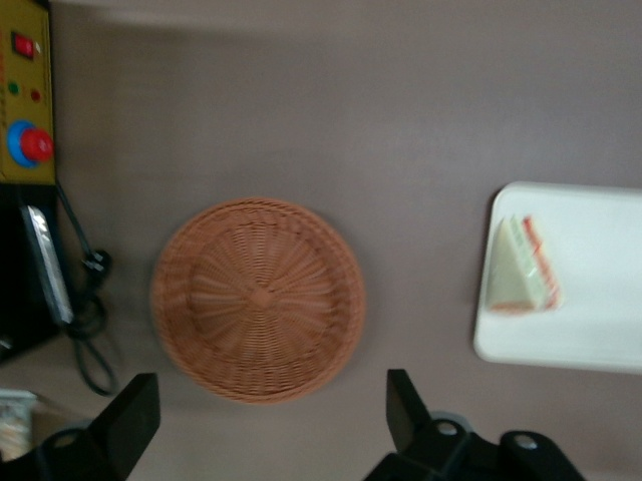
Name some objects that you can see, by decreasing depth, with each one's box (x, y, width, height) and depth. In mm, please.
1. brown wicker basket: [151, 198, 214, 206]; 578 mm
2. white tray: [474, 182, 168, 191]; 574 mm
3. yellow control box: [0, 0, 55, 184]; 504 mm

